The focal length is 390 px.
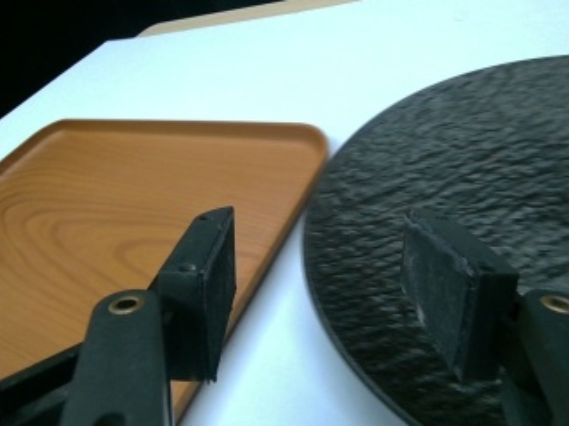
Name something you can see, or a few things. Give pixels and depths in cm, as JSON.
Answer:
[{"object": "plate", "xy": [534, 178], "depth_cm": 17.9}, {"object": "tray", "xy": [72, 213], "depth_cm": 31.2}]

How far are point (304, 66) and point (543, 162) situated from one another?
23.2 cm

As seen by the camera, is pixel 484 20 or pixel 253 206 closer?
pixel 253 206

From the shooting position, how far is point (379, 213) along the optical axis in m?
0.189

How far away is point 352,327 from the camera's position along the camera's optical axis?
6.00 inches

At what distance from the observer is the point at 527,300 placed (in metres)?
0.067

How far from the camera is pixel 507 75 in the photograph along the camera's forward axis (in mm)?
216

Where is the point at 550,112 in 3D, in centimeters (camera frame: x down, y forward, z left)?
(-5.2, 19.6, -13.7)

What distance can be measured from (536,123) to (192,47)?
42.7 centimetres

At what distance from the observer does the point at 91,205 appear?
1.023ft

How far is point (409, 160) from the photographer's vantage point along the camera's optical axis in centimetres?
20.8

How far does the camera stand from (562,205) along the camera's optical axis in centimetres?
16.5

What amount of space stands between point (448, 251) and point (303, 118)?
235 mm

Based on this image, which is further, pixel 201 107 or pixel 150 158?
pixel 201 107

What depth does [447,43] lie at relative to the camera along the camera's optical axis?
301 millimetres

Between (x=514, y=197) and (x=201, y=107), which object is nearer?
(x=514, y=197)

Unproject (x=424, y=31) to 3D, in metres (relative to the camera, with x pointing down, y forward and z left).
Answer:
(-0.156, 0.327, -0.119)

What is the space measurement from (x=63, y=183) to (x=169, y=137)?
111 mm
